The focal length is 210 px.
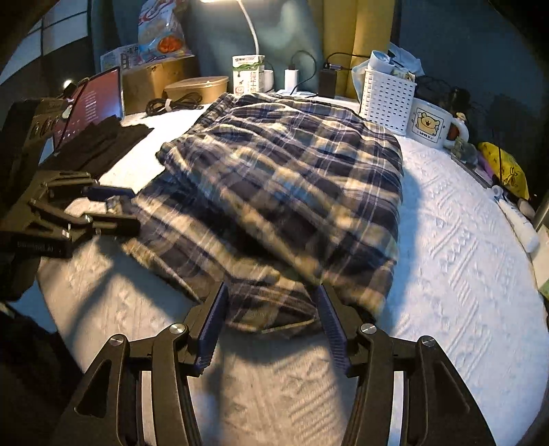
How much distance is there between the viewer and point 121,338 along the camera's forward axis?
6.1 centimetres

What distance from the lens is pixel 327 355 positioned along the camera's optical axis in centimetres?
9.9

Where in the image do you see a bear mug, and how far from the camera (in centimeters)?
[432, 125], 26.6 centimeters

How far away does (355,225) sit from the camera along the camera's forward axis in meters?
0.13

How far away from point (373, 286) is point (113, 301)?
6.90 inches

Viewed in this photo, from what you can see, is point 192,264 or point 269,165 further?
point 269,165

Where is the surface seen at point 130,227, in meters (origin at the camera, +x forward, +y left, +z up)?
(0.142, 0.114, 0.005)

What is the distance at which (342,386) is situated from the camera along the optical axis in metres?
0.09

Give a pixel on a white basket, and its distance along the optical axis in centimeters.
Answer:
(387,100), 27.8 centimeters

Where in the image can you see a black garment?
(102,144)

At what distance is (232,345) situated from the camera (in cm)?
10.4

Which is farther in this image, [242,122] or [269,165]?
[242,122]

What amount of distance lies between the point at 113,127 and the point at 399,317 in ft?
1.84

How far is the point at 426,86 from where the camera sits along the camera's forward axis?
0.945ft

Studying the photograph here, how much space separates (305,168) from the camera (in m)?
0.15

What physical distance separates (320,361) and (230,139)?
19.1cm

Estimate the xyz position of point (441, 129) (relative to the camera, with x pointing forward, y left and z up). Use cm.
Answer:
(26.3, -31.3, 19.5)

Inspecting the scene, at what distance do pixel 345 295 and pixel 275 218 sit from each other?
62mm

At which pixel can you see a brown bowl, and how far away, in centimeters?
(197, 87), 38.3 centimeters

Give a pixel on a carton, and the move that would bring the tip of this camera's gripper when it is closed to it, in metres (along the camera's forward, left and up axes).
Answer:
(247,73), offset (0.243, 0.057, 0.394)

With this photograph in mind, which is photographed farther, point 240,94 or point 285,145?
point 240,94

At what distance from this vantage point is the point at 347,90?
374 mm

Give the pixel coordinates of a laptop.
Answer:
(92, 102)
